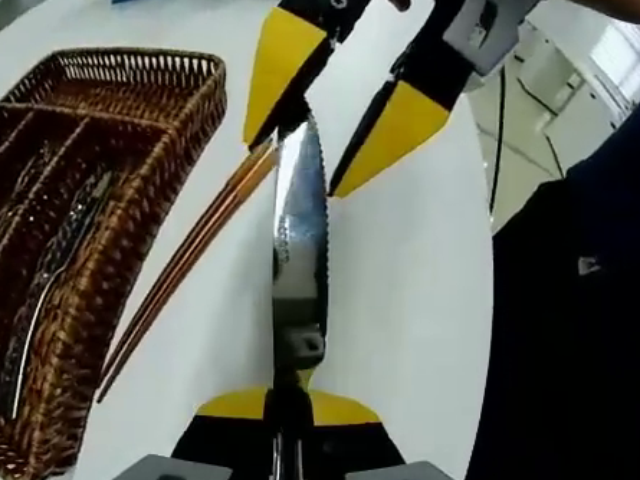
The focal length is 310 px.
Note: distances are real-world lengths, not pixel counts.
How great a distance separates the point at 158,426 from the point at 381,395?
14.2 cm

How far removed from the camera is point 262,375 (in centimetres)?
17.5

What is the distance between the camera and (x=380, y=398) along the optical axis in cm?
17.3

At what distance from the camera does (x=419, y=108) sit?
0.11 m

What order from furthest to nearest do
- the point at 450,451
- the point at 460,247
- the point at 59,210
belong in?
the point at 460,247 → the point at 59,210 → the point at 450,451

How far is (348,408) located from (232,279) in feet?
0.51

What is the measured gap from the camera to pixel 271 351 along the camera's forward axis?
7.31 inches

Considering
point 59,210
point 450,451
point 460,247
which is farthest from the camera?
point 460,247

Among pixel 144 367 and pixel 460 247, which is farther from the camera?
pixel 460 247

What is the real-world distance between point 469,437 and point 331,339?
0.404 feet

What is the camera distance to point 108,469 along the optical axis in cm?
11.4

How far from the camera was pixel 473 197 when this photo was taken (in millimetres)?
308

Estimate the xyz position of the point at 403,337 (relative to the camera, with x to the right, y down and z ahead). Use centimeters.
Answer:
(6.0, 6.8, 20.2)

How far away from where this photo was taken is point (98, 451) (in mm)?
119

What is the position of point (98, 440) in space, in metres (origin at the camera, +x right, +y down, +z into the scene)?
(-0.137, 0.131, 0.124)

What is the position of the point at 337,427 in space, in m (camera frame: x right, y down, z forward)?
(0.006, 0.053, 0.074)

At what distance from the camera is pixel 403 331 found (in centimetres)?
20.4

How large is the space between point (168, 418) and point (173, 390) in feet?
0.07

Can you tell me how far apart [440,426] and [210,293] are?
18.5 cm

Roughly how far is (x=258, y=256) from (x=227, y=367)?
89 millimetres

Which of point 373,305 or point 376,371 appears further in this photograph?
point 373,305

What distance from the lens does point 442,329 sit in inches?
8.17

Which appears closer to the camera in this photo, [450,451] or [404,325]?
[450,451]
